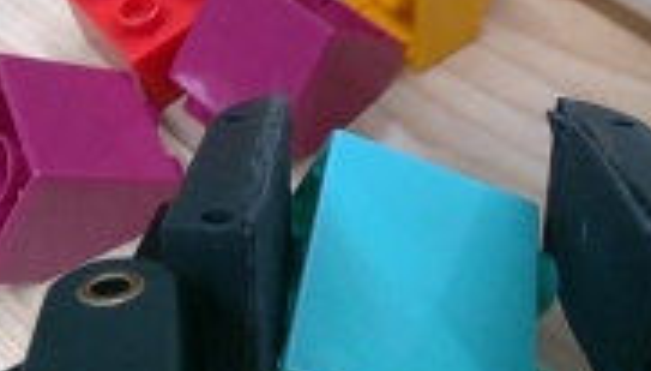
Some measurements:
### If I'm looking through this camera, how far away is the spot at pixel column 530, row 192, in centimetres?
Looks like 15.8 centimetres.

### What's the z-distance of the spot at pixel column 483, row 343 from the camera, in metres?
0.089 metres, roughly.

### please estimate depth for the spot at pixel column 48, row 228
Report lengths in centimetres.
It's 14.5 centimetres away.

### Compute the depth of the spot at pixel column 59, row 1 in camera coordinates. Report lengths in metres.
That's 0.198 metres.

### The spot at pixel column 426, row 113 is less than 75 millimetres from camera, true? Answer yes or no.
no

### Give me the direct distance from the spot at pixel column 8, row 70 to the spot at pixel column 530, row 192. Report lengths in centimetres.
Just about 10.4 centimetres.

